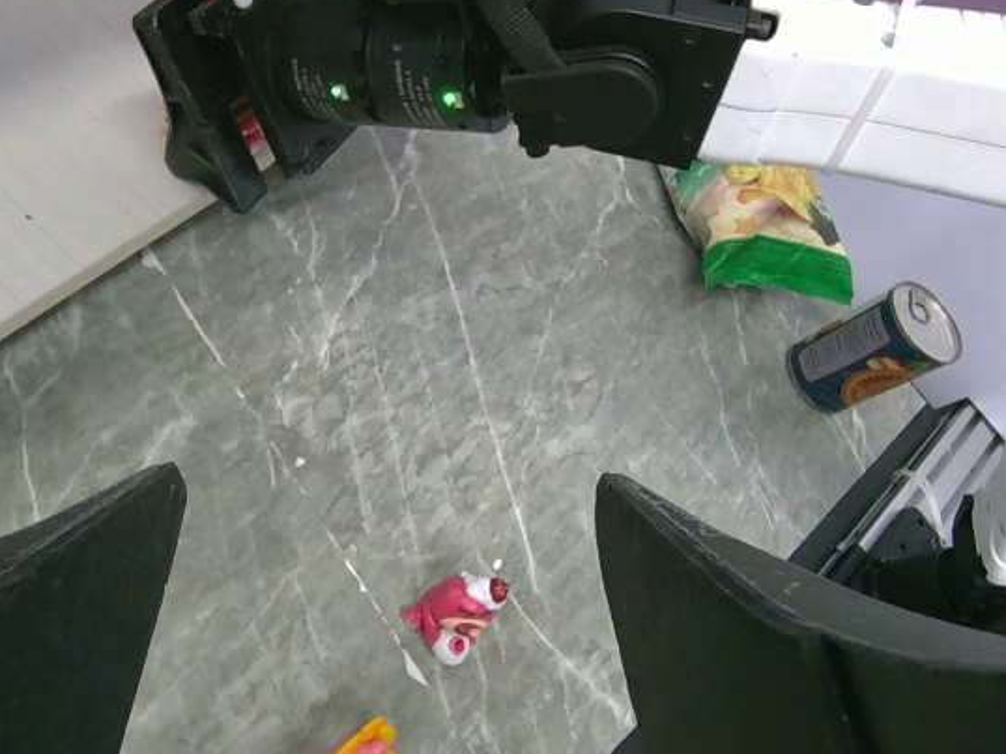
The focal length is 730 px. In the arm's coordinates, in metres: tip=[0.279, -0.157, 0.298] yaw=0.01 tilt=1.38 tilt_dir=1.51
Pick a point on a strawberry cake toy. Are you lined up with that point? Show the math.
Strawberry cake toy: pixel (451, 614)
Spot straight below the gripper: (207, 665)
Gap right in the picture ≈ 0.121 m
Gap up in the picture ≈ 0.029 m
Picture right, in the arm's axes = (cos(yaw), sin(yaw)) = (cos(0.01), sin(0.01)) = (1.000, 0.010)
Picture up, in the arm's axes = (-sin(yaw), cos(yaw)) = (-0.010, 1.000)
Move = gap right × picture right + gap up × picture up = 0.121 × (1.000, 0.010) + 0.029 × (-0.010, 1.000) = (0.121, 0.030) m
Goal = tip + move = (0.279, -0.157) + (0.121, 0.030) = (0.400, -0.127) m
Distance to move = √(0.121² + 0.030²) = 0.125 m
Lined up (within 0.02 m)? 0.125 ≥ 0.02, so no
